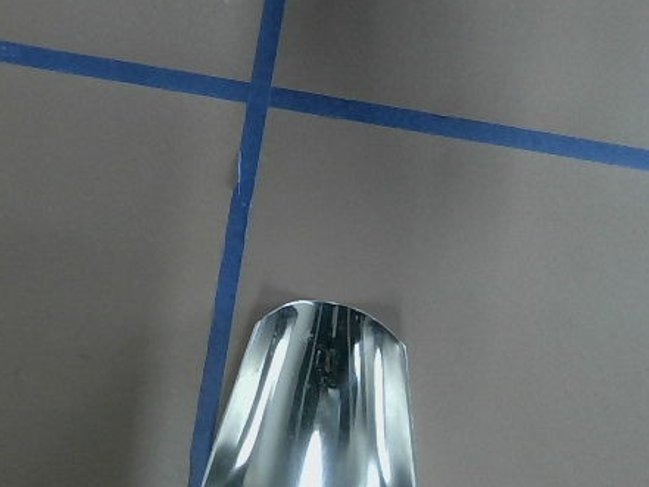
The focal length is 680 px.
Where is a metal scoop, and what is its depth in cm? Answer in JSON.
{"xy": [312, 486], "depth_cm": 30.4}
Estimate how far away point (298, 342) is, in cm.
31.6
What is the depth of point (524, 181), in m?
0.334
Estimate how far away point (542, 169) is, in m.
0.334
